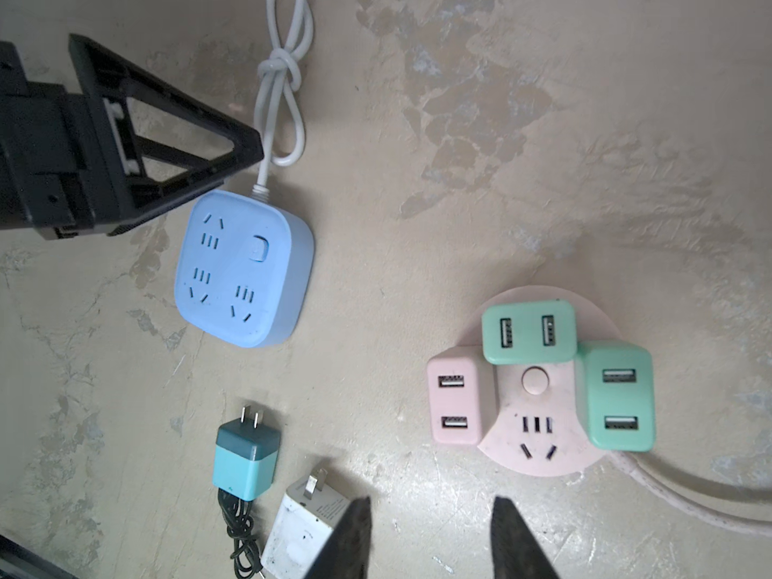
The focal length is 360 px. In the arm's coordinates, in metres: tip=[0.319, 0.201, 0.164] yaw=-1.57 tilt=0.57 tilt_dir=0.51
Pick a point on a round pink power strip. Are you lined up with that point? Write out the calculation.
Round pink power strip: at (536, 441)
Going straight down, the gripper lands at: (483, 442)
Offset right in the picture ≈ 0.022 m
Offset up in the picture ≈ -0.010 m
Picture right, in the arm's axes = (cos(yaw), sin(yaw)) = (cos(-1.57), sin(-1.57)) = (0.001, -1.000)
Picture up, in the arm's axes = (-sin(yaw), cos(yaw)) = (1.000, 0.001)
Move = offset right × picture right + offset up × picture up = 0.022 × (0.001, -1.000) + (-0.010) × (1.000, 0.001) = (-0.010, -0.022) m
Target = tip + move = (0.319, 0.201) + (-0.010, -0.022) = (0.309, 0.179) m
Distance to move = √((-0.010)² + (-0.022)²) = 0.024 m
Lined up (within 0.02 m)? 0.024 ≥ 0.02, so no
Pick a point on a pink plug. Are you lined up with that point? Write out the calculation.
Pink plug: at (455, 401)
Going straight down, the gripper lands at: (483, 442)
Offset right in the picture ≈ -0.013 m
Offset up in the picture ≈ 0.017 m
Picture right, in the arm's axes = (cos(yaw), sin(yaw)) = (cos(-1.57), sin(-1.57)) = (0.001, -1.000)
Picture up, in the arm's axes = (-sin(yaw), cos(yaw)) = (1.000, 0.001)
Move = offset right × picture right + offset up × picture up = -0.013 × (0.001, -1.000) + 0.017 × (1.000, 0.001) = (0.017, 0.013) m
Target = tip + move = (0.319, 0.201) + (0.017, 0.013) = (0.336, 0.214) m
Distance to move = √(0.017² + 0.013²) = 0.021 m
Lined up (within 0.02 m)? 0.021 ≥ 0.02, so no
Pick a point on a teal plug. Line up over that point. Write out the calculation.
Teal plug: at (247, 463)
Going straight down, the gripper lands at: (483, 442)
Offset right in the picture ≈ -0.183 m
Offset up in the picture ≈ -0.045 m
Picture right, in the arm's axes = (cos(yaw), sin(yaw)) = (cos(-1.57), sin(-1.57)) = (0.001, -1.000)
Picture up, in the arm's axes = (-sin(yaw), cos(yaw)) = (1.000, 0.001)
Move = offset right × picture right + offset up × picture up = -0.183 × (0.001, -1.000) + (-0.045) × (1.000, 0.001) = (-0.045, 0.183) m
Target = tip + move = (0.319, 0.201) + (-0.045, 0.183) = (0.274, 0.384) m
Distance to move = √((-0.045)² + 0.183²) = 0.188 m
Already lined up (within 0.02 m)? 0.188 ≥ 0.02, so no
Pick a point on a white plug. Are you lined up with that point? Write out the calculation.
White plug: at (300, 530)
Going straight down, the gripper lands at: (483, 442)
Offset right in the picture ≈ -0.134 m
Offset up in the picture ≈ -0.082 m
Picture right, in the arm's axes = (cos(yaw), sin(yaw)) = (cos(-1.57), sin(-1.57)) = (0.001, -1.000)
Picture up, in the arm's axes = (-sin(yaw), cos(yaw)) = (1.000, 0.001)
Move = offset right × picture right + offset up × picture up = -0.134 × (0.001, -1.000) + (-0.082) × (1.000, 0.001) = (-0.082, 0.134) m
Target = tip + move = (0.319, 0.201) + (-0.082, 0.134) = (0.237, 0.335) m
Distance to move = √((-0.082)² + 0.134²) = 0.157 m
Lined up (within 0.02 m)? 0.157 ≥ 0.02, so no
